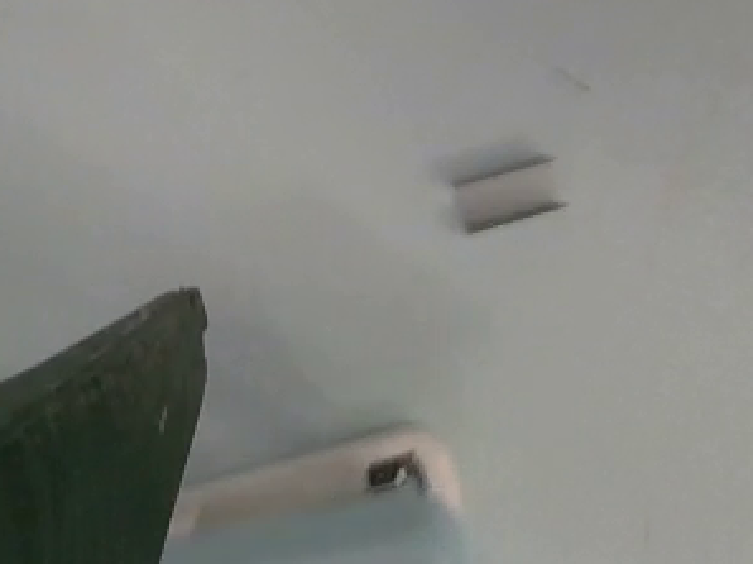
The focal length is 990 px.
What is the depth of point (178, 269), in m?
0.24
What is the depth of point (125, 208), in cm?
23.5
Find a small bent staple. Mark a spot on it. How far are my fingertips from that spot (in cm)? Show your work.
Where the fingertips would meet: at (489, 290), depth ≈ 14.9 cm
Small bent staple: at (496, 201), depth ≈ 24.9 cm
Ahead = object depth - fingertip depth = 24.9 - 14.9 = 10.0 cm
Right of the fingertips ≈ 0.1 cm
Down from the fingertips ≈ -1.1 cm
Distance = √(ahead² + right² + down²) = √(10.0² + 0.1² + (-1.1)²) = 10.1 cm
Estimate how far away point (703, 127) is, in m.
0.26
